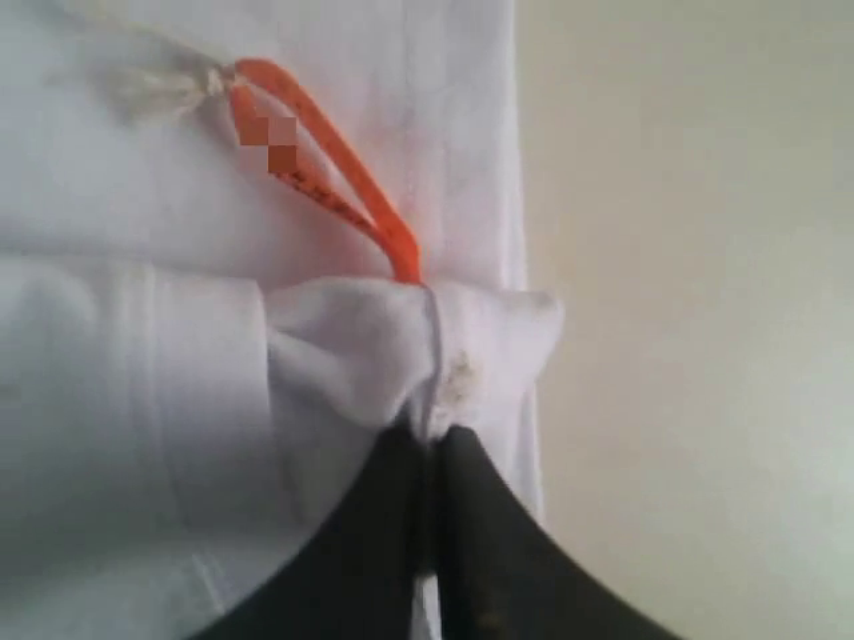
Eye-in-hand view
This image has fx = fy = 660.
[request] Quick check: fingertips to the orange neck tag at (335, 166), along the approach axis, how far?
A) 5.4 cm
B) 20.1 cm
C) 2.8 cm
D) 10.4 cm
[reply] C)
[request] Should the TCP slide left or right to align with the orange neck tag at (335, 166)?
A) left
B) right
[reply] A)
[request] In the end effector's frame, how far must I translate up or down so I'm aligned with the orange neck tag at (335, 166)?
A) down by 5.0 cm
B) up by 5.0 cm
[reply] B)
